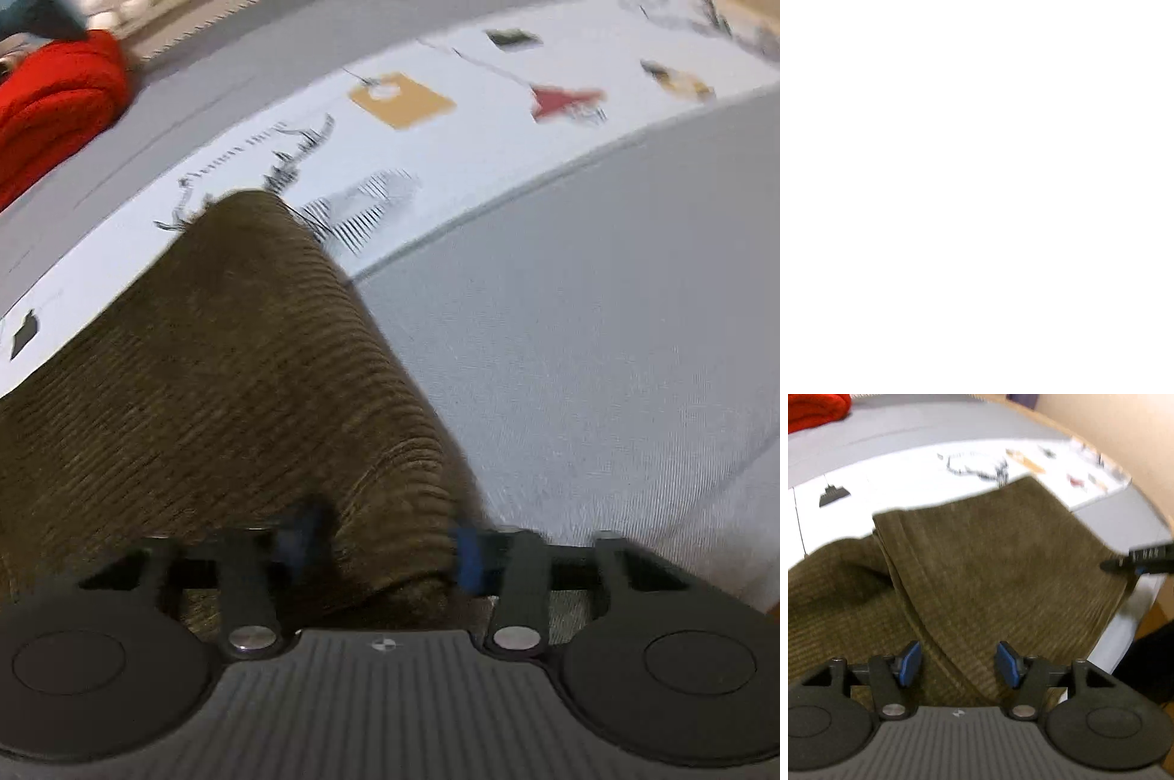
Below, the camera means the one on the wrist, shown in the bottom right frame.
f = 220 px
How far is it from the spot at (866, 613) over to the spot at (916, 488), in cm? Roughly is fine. approximately 24 cm
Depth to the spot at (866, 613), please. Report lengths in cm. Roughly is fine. approximately 17 cm
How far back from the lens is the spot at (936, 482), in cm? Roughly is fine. approximately 35 cm
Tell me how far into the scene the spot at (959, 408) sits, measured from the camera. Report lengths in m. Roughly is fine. approximately 0.75 m
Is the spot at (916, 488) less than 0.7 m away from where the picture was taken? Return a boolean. true
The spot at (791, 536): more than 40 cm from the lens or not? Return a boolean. false
